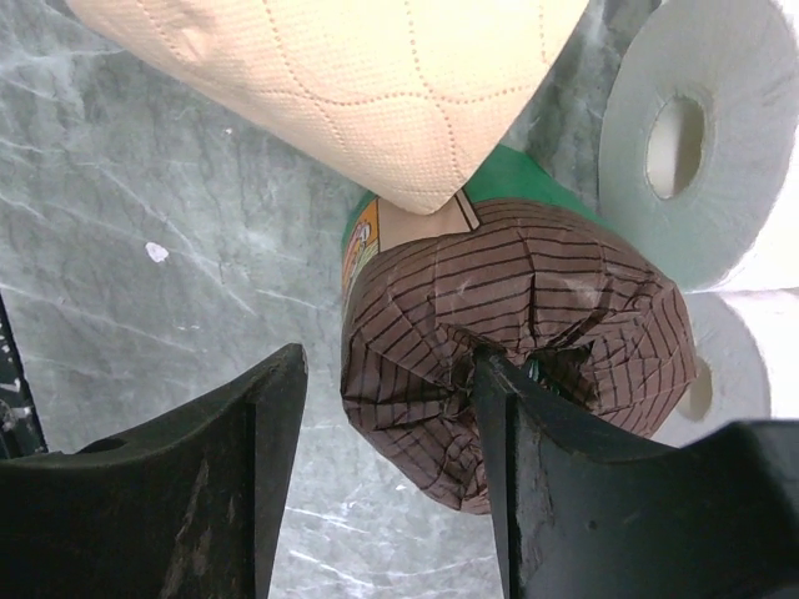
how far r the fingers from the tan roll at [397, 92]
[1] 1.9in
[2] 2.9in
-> 2
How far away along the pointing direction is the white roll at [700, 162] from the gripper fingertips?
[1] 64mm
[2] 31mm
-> 1
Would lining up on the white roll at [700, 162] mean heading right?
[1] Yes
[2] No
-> 1
